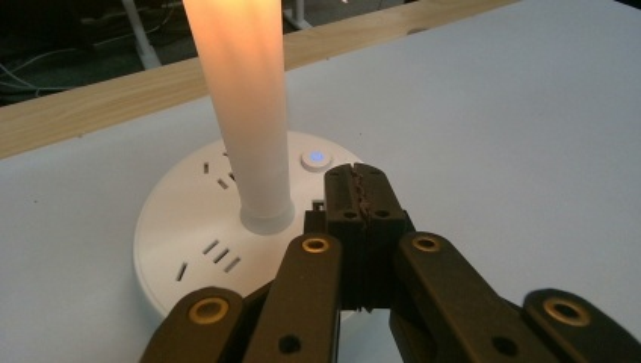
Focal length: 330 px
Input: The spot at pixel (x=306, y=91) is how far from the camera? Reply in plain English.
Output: The z-distance from the camera to the spot at pixel (x=306, y=91) is 26.1 centimeters.
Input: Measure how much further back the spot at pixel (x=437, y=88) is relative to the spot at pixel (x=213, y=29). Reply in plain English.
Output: Seen from the camera, the spot at pixel (x=437, y=88) lies further off than the spot at pixel (x=213, y=29) by about 19.4 centimeters.
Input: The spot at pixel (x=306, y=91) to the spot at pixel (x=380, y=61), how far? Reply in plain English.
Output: Measured point to point, the spot at pixel (x=306, y=91) and the spot at pixel (x=380, y=61) are 8.2 centimeters apart.
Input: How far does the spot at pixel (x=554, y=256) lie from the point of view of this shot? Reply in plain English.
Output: In this image, the depth of the spot at pixel (x=554, y=256) is roughly 17.2 centimeters.
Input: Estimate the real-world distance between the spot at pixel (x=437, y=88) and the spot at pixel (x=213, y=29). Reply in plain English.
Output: Measured point to point, the spot at pixel (x=437, y=88) and the spot at pixel (x=213, y=29) are 23.3 centimeters apart.
